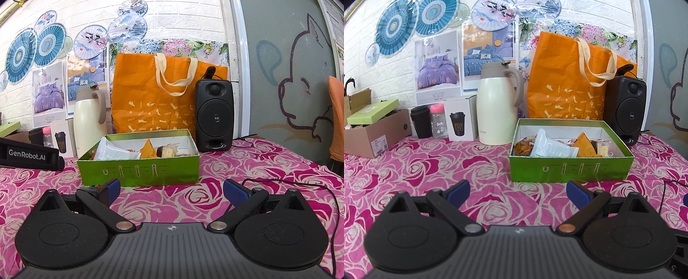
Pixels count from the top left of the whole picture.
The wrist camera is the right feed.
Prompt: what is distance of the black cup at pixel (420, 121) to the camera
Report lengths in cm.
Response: About 52.3 cm

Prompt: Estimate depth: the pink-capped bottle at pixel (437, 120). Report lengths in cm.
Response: About 53.3 cm

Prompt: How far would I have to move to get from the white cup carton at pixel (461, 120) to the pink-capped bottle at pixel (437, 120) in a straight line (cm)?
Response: About 11.7 cm

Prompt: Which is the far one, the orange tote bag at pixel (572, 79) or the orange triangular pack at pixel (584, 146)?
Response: The orange tote bag

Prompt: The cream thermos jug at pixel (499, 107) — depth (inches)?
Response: About 18.1 in

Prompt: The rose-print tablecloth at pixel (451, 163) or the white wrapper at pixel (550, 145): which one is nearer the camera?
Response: The white wrapper

